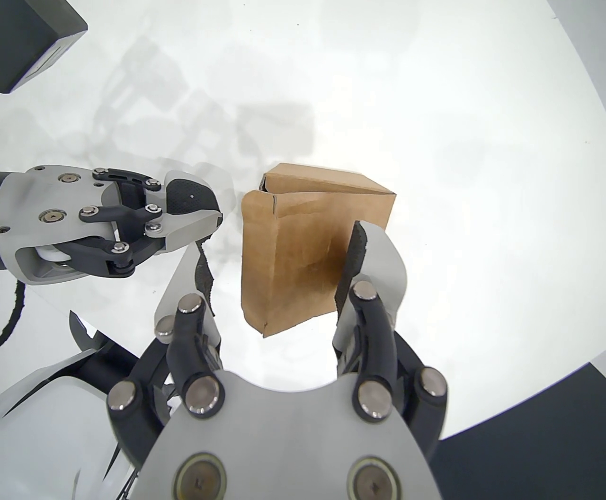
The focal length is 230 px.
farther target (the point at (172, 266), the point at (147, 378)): the point at (172, 266)
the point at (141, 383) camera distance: 6.7 centimetres
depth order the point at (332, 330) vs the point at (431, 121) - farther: the point at (332, 330)
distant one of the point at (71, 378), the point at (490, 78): the point at (71, 378)
